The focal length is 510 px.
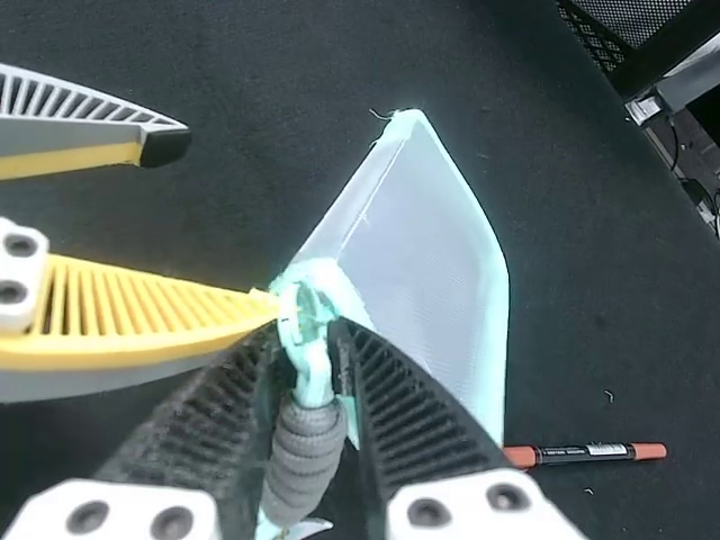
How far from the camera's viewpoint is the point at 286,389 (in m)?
0.126

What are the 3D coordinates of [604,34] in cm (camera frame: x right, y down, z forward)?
(31.2, -28.6, 63.8)

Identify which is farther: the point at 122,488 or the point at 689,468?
the point at 689,468

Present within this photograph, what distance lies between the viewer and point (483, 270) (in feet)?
1.137

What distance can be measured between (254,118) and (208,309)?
0.780ft

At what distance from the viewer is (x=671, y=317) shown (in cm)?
37.4

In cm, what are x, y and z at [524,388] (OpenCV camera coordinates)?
(10.9, 7.9, 32.7)

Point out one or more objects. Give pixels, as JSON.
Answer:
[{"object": "teal mesh pouch", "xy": [433, 249]}]

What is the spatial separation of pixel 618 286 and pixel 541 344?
3.22 inches

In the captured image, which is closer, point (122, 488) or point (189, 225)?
point (122, 488)

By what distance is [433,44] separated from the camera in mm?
392

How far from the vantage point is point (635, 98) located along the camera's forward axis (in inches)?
26.21

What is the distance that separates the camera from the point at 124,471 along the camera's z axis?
82 millimetres

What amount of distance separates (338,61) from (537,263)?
20.0 cm

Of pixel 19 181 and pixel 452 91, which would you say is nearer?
pixel 19 181

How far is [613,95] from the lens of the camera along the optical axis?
43.0 centimetres

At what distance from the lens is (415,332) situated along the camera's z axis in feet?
1.001

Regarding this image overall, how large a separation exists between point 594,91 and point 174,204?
0.346m
